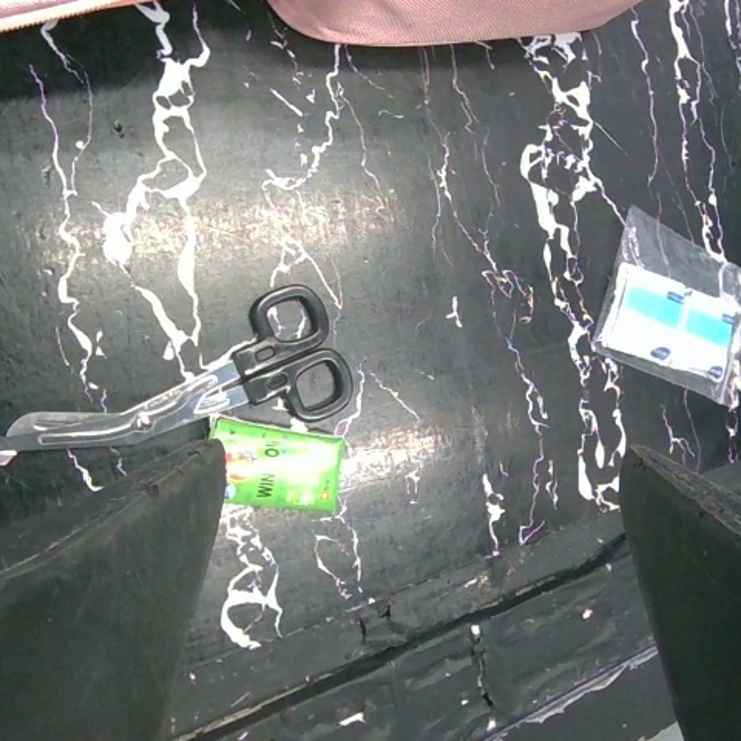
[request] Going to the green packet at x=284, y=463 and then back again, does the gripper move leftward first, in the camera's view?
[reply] Yes.
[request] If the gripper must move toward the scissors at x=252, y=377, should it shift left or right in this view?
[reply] Left.
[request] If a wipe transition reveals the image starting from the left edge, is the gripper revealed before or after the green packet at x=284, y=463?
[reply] After.
